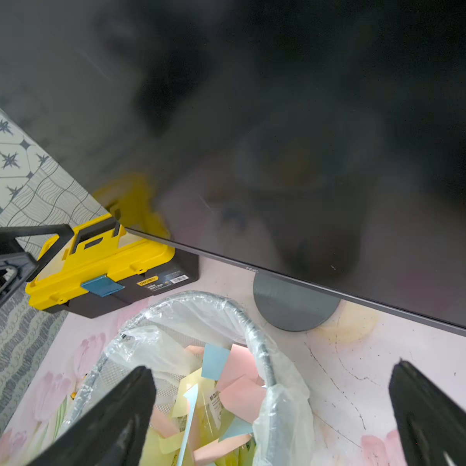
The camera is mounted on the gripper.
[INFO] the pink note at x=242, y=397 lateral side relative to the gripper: Left
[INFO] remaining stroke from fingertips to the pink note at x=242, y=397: 0.150 meters
